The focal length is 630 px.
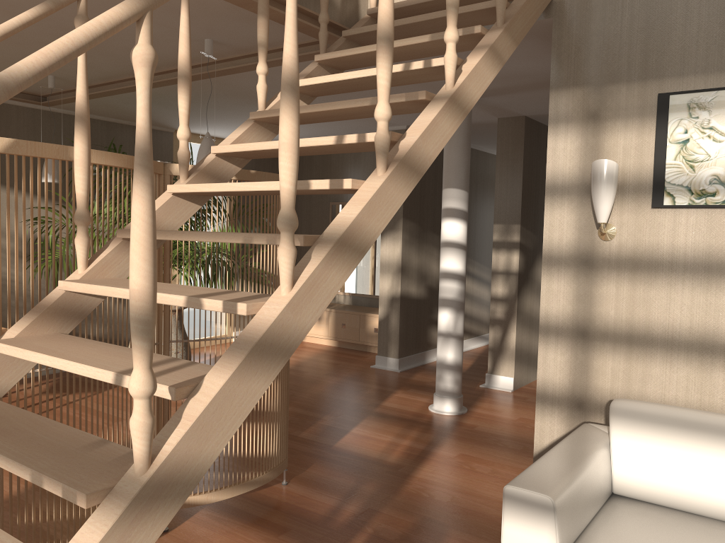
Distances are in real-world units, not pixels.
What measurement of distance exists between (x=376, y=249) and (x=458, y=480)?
4.36 metres

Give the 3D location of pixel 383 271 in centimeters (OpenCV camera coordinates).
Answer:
(21, 0, 628)

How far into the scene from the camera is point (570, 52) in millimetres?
2920

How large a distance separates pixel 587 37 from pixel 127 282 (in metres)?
2.27

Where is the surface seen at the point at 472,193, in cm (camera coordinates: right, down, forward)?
(129, -92, 736)

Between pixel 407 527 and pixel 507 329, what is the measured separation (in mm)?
2915

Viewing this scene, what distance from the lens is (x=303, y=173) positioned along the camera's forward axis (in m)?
8.24

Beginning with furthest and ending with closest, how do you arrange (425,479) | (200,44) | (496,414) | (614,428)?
(496,414) → (200,44) → (425,479) → (614,428)

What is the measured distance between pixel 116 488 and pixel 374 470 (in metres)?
2.52

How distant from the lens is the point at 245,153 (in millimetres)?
2464

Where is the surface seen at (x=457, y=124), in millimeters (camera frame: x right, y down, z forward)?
(336, -523, 2233)

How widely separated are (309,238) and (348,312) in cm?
549

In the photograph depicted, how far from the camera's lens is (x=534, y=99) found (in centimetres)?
473

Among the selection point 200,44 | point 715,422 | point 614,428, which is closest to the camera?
point 715,422

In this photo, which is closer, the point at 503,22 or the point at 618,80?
the point at 503,22

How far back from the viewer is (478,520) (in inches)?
118

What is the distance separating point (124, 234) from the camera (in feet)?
7.10

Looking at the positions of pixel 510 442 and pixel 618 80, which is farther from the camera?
pixel 510 442

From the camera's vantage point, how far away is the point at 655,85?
2714 mm

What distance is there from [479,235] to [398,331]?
2.02m

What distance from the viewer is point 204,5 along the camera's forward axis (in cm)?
314

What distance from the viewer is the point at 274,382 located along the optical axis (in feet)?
10.4
